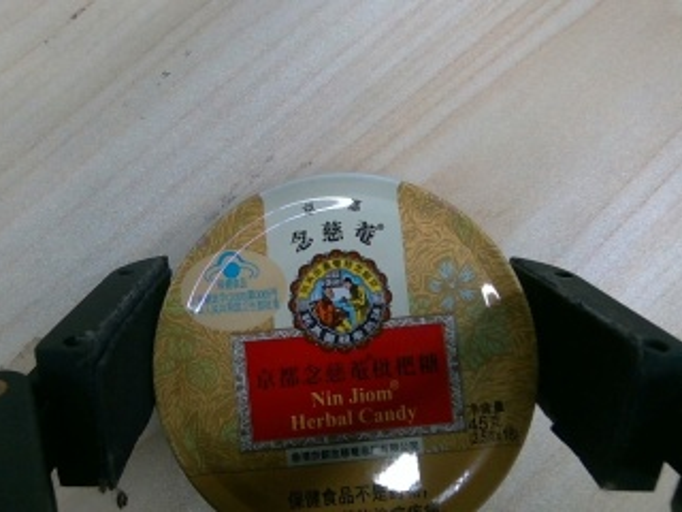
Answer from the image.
Between the point at [316, 101] and the point at [557, 342], the nearer to the camera turns out to be the point at [557, 342].
The depth at the round gold candy tin at [346, 353] is 3.3 in.
Between the point at [284, 451] and the point at [602, 199], the one lying at greater depth is the point at [602, 199].
The distance between the lens and the point at [195, 466] is 3.1 in.
Going straight from the round gold candy tin at [346, 353] to the point at [602, 199] covers 2.9 in.
